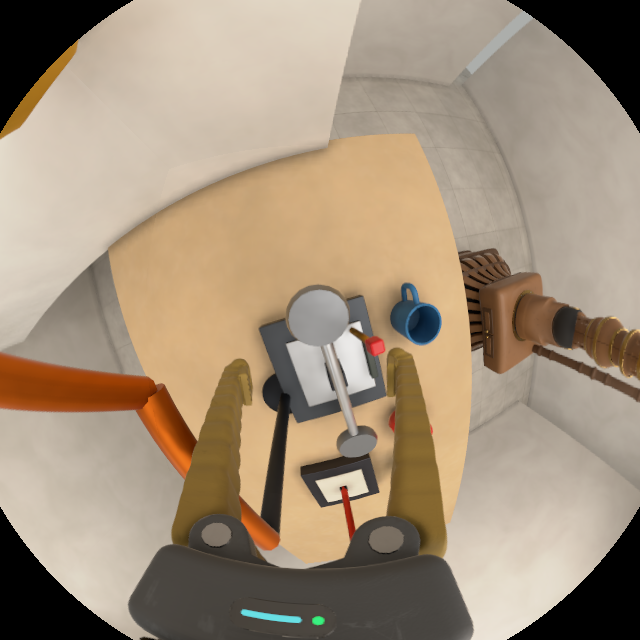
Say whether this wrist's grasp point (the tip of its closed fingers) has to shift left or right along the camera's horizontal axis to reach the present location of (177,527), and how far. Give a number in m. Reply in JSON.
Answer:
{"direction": "left", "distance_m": 0.042}

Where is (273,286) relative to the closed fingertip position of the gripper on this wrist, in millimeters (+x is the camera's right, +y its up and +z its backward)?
(-85, 117, -179)

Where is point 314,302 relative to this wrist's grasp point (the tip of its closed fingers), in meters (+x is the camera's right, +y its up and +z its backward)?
(-0.004, 0.074, -0.014)

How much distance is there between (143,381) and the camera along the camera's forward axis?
0.300 feet

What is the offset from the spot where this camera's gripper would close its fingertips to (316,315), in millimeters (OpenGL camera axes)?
(-2, 60, -20)

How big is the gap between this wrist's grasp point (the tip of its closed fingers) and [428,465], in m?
0.168

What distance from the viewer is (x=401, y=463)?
2.77 inches

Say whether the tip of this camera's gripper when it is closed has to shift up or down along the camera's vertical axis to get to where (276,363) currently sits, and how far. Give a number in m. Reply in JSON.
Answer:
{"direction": "down", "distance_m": 0.027}

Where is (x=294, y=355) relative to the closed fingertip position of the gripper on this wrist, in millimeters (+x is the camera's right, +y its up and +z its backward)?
(-44, -9, -171)

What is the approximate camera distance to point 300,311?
0.798 feet

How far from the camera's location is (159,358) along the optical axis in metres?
0.417

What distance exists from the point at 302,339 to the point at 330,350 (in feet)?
0.123

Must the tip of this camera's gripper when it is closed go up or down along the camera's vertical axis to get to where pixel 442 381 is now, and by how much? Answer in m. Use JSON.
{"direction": "down", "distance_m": 0.095}

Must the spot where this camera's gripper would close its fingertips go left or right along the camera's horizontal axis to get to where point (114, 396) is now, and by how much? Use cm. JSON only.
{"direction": "left", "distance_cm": 9.3}

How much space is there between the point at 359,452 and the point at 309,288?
306mm

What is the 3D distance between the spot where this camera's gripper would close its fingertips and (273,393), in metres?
0.238

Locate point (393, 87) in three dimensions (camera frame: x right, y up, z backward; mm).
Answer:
(574, 1817, -989)

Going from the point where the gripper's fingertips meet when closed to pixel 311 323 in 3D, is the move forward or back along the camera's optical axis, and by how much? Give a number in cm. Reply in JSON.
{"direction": "forward", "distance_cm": 2.3}

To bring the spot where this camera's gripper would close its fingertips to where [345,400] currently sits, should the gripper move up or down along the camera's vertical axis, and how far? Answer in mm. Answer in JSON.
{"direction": "down", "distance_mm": 59}
